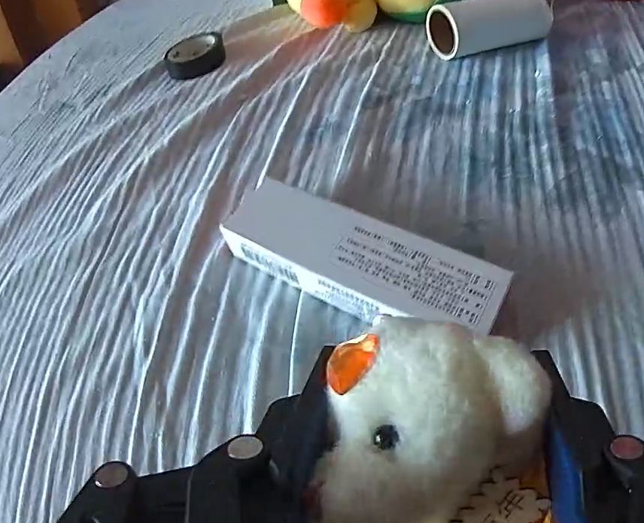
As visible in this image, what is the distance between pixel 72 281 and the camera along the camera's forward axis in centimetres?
25.5

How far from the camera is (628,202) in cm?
22.4

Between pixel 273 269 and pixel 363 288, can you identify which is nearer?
pixel 363 288

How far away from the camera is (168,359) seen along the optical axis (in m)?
0.21

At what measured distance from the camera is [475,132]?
0.904 feet

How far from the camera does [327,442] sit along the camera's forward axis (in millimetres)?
90

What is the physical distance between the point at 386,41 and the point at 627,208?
0.24 m

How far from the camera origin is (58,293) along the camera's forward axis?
251mm

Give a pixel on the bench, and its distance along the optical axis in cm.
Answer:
(56, 259), 26.7 cm

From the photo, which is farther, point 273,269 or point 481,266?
point 273,269

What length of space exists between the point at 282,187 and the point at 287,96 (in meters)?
0.12

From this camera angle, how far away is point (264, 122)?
0.31 meters

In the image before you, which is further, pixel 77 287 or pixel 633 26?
pixel 633 26

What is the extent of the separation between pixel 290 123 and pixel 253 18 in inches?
7.57

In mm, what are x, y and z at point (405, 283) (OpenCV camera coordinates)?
(35, 9, 191)

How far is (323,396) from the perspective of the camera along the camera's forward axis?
0.316 ft

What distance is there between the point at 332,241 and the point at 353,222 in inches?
0.56

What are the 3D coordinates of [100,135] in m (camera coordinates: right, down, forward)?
(-0.185, -0.096, 0.336)
